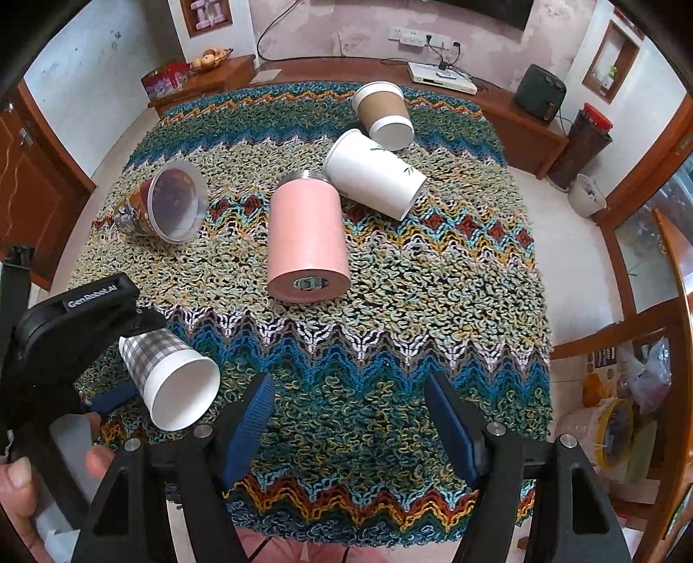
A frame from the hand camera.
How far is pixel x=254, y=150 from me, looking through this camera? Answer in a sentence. The photo places pixel x=254, y=150 at a depth of 29.8 centimeters.
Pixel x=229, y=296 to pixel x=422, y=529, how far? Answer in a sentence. Going straight from pixel x=229, y=296 to pixel x=422, y=529 covers 27.9 centimeters.
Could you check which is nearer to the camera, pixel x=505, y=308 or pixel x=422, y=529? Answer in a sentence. For pixel x=505, y=308 versus pixel x=422, y=529, closer to the camera is pixel x=422, y=529.
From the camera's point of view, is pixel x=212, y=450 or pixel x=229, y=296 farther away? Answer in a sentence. Checking pixel x=229, y=296 against pixel x=212, y=450, the farther from the camera turns out to be pixel x=229, y=296.
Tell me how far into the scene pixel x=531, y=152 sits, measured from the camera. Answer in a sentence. Pixel x=531, y=152 has a depth from the camera of 106.0 centimeters.
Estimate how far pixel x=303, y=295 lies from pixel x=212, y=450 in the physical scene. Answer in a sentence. The direct distance between pixel x=212, y=450 and pixel x=303, y=295 works out to 15.6 centimeters.
